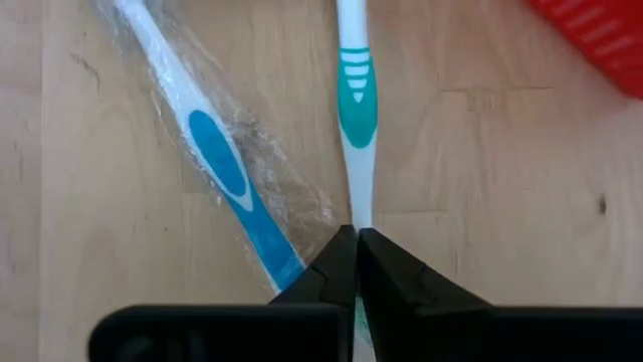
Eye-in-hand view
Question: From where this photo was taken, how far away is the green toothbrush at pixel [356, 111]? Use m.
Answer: 0.110 m

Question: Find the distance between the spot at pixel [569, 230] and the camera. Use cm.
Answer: 11.5 cm

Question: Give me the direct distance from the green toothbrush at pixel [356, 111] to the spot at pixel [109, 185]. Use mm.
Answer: 87 mm

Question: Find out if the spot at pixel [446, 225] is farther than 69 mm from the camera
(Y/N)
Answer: Y

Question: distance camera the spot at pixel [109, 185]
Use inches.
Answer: 4.3 in

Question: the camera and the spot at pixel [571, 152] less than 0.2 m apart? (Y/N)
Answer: Y

